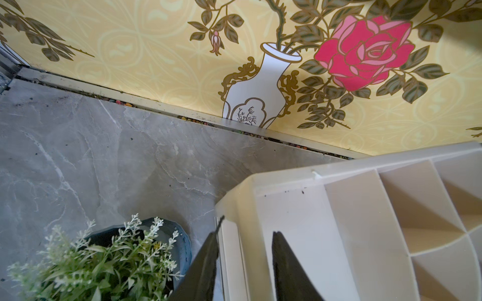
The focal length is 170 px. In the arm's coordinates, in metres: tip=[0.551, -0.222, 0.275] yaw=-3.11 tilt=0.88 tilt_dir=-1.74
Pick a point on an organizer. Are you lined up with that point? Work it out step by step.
Organizer: at (379, 221)
Where the gripper would land if lowered straight down: (242, 241)
Offset right in the picture: about 0.085 m
Offset up in the picture: about 0.009 m
Picture right, in the arm's axes = (cos(yaw), sin(yaw)) = (cos(-3.11), sin(-3.11)) = (-1.000, -0.032)
Picture up, in the arm's axes = (-sin(yaw), cos(yaw)) = (0.032, -1.000)
Move = offset right * picture right + offset up * picture up = 0.085 * (-1.000, -0.032) + 0.009 * (0.032, -1.000) = (-0.085, -0.012) m
Target = tip + move = (0.551, -0.222) + (-0.085, -0.012) = (0.466, -0.234) m
Distance to move = sqrt((-0.085)^2 + (-0.012)^2) = 0.086 m
Lined up (within 0.02 m)? 0.086 >= 0.02, so no
